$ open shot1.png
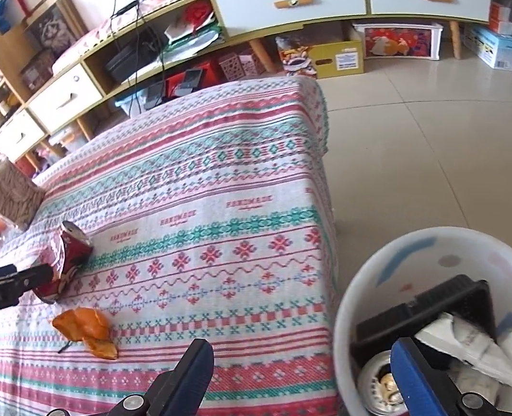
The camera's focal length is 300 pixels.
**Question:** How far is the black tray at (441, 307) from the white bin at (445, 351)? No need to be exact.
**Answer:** 31 mm.

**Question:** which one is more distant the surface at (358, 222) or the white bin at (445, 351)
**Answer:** The surface at (358, 222).

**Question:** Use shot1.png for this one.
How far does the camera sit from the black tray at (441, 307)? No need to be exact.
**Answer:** 161 mm.

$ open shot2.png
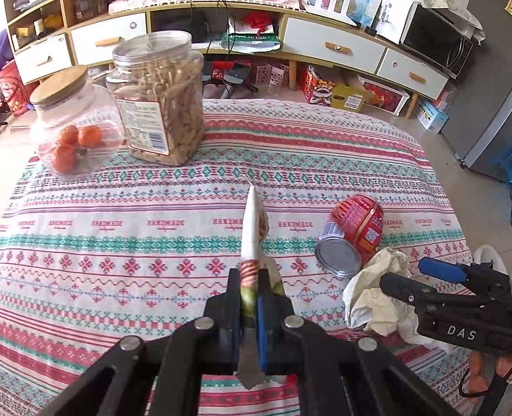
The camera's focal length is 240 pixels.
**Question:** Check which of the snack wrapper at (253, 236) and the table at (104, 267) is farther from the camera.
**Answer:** The table.

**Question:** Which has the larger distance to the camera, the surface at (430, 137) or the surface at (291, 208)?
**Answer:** The surface at (430, 137).

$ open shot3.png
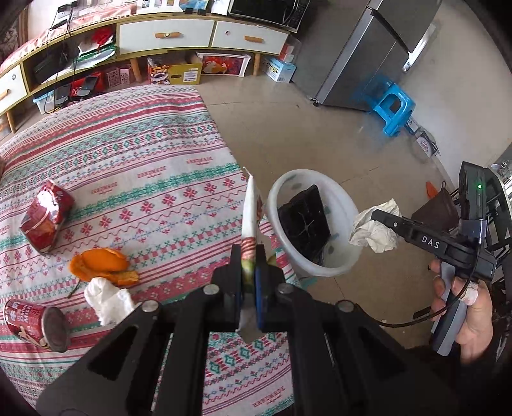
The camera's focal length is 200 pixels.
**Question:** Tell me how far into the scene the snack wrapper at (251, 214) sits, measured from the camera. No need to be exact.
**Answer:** 125 mm.

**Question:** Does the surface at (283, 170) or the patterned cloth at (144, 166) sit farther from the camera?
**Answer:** The surface at (283, 170).

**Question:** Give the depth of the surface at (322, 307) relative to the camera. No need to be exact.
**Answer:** 70 mm.

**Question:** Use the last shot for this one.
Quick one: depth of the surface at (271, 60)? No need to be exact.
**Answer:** 1128 mm.

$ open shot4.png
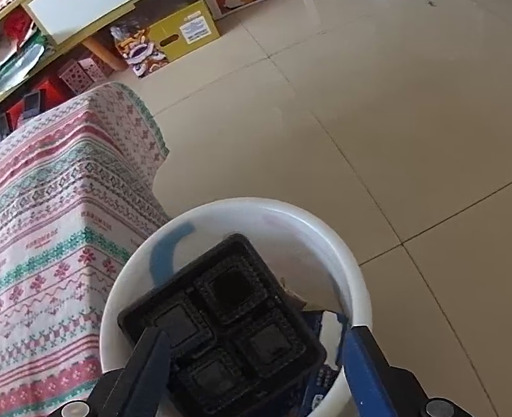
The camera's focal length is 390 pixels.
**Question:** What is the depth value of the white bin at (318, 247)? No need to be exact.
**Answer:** 264 mm.

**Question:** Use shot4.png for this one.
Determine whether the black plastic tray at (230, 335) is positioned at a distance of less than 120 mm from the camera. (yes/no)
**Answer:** No.

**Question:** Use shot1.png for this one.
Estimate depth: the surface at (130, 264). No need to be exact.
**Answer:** 261 mm.

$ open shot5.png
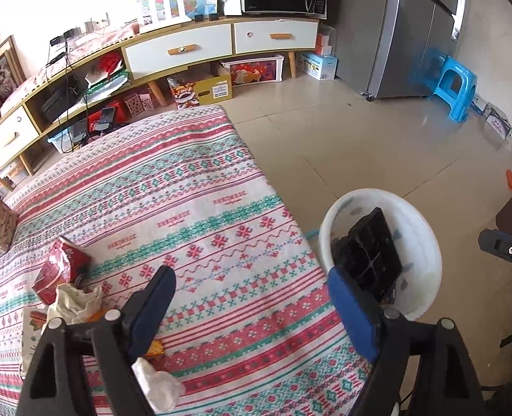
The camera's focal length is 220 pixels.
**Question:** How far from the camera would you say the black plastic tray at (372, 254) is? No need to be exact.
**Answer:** 260 mm.

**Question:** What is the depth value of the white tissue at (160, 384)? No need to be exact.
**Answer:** 120 mm.

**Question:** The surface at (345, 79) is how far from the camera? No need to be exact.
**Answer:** 1105 mm.

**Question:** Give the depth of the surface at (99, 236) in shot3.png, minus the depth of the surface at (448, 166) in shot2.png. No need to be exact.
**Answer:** -805 mm.

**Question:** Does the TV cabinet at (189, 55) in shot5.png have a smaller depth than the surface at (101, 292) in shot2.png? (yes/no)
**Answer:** No.

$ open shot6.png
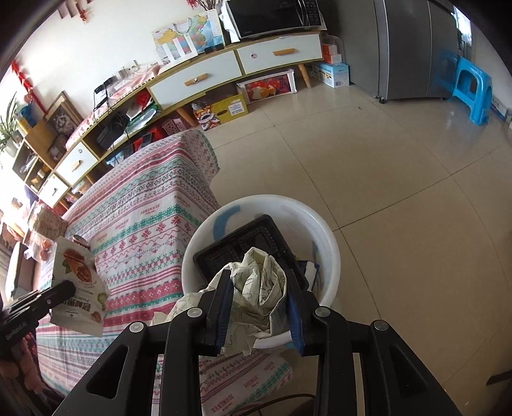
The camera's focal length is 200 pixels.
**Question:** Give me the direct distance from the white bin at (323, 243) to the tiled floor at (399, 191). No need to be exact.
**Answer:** 511 mm.

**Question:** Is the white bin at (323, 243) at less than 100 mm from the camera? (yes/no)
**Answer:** No.

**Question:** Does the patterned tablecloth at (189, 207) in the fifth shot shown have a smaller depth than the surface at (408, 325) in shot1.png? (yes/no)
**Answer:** No.

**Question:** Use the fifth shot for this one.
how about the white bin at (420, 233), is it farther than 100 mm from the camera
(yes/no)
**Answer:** Yes.

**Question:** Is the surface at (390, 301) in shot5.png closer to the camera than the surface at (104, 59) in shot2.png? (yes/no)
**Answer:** Yes.

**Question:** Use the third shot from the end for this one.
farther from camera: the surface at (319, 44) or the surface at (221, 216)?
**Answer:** The surface at (319, 44).

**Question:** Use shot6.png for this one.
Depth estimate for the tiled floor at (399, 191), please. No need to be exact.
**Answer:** 524 mm.

